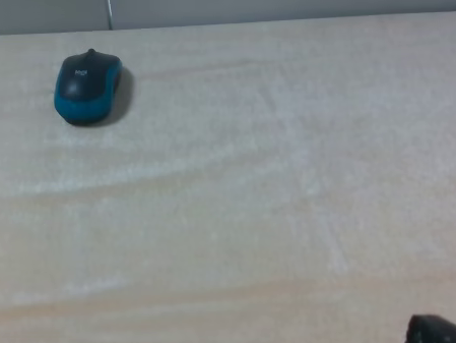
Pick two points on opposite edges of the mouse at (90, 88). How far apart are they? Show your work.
True span ≈ 5.3 cm
Edge pixels: (57, 79), (114, 95)
Apparent span = √((114 − 57)² + (95 − 79)²) = 59 px
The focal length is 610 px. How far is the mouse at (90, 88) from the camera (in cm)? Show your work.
Distance = focal length × true span ÷ apparent span = 610 × 5.3 ÷ 59 = 54.8 cm
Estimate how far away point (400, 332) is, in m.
0.40
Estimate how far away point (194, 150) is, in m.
0.53
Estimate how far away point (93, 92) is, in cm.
54.7
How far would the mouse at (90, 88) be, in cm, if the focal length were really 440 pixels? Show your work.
Distance = focal length × true span ÷ apparent span = 440 × 5.3 ÷ 59 = 39.5 cm
